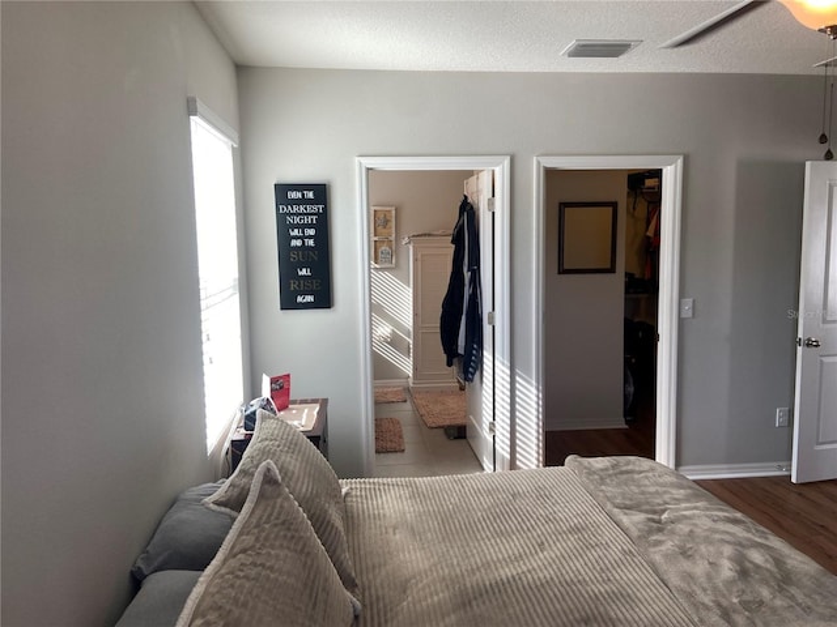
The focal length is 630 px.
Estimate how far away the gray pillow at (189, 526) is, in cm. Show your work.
Edge pixels: (203, 484), (142, 582)
Real size ≈ 32.4 cm
Apparent size = sqrt((203 - 142)^2 + (582 - 484)^2) = 115 px
Distance from the camera = focal length * real size / apparent size = 630 * 32.4 / 115 = 177.5 cm
